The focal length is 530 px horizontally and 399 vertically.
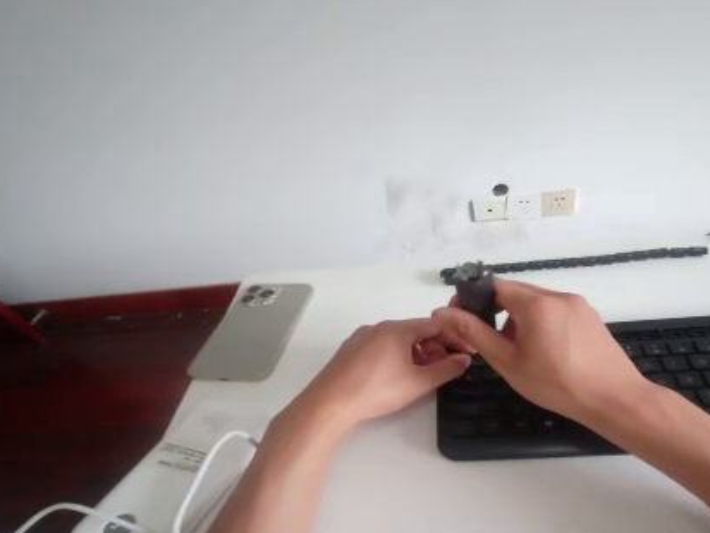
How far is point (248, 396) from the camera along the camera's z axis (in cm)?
44.7

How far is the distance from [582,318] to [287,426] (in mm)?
202

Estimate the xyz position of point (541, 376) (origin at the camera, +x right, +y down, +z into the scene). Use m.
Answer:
(0.106, 0.081, 0.283)

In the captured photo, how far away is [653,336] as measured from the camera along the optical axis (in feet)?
1.274

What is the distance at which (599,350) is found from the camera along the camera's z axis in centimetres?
28.8

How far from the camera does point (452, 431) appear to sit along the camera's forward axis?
0.356m

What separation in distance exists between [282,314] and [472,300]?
0.874ft

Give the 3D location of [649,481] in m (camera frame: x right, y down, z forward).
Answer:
(0.187, 0.179, 0.294)

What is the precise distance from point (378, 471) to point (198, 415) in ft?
0.518

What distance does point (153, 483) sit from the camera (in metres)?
0.365

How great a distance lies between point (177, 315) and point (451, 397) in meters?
1.679

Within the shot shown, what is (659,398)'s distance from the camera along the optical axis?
269 millimetres

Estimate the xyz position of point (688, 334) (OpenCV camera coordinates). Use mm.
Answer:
(261, 67, 380)

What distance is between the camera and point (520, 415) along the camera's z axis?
1.140 ft

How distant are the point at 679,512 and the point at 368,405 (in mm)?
213

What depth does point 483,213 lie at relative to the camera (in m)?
1.374

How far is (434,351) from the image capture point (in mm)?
407
